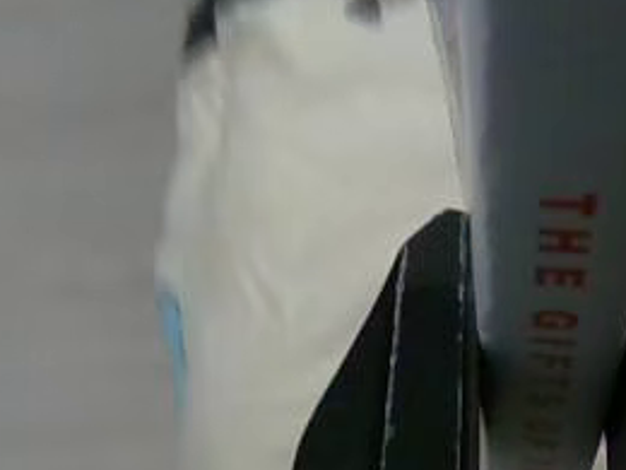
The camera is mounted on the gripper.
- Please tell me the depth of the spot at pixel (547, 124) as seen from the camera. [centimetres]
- 5.9 cm
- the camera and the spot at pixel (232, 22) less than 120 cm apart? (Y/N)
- Y
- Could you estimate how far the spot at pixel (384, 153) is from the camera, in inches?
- 16.4 in
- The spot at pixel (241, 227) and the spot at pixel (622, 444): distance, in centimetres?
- 36.3 cm
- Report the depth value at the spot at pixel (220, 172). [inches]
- 18.0 in
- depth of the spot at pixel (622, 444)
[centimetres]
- 8.3 cm
